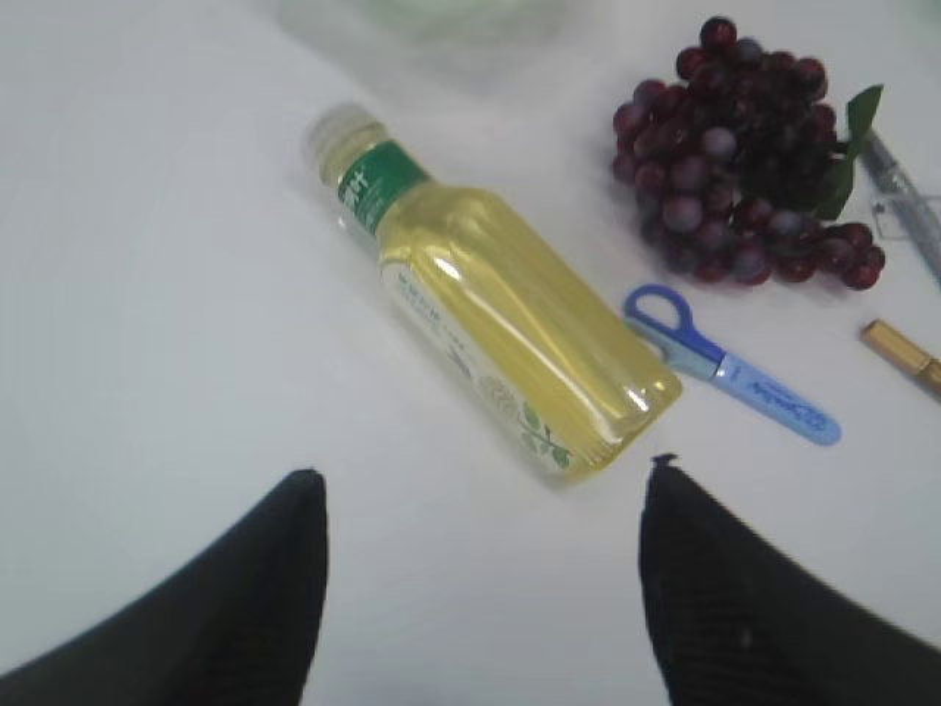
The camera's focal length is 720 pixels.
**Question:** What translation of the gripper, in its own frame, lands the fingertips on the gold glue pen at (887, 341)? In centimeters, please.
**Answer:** right by 21.1 / down by 6.9 / forward by 25.0

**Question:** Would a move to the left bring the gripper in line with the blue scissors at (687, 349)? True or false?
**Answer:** False.

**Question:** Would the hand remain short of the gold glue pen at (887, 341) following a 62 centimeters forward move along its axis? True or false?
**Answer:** False.

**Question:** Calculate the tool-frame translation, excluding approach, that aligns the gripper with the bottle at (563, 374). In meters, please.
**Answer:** right by 0.034 / down by 0.050

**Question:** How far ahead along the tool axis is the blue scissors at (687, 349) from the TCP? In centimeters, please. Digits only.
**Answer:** 23.5

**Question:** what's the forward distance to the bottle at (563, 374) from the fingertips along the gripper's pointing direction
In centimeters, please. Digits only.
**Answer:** 16.7

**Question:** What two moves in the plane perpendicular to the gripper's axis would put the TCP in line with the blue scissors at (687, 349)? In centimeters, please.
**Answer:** right by 10.4 / down by 6.7

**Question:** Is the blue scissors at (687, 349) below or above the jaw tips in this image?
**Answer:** Above.

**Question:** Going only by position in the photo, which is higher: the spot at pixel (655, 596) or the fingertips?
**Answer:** The fingertips.

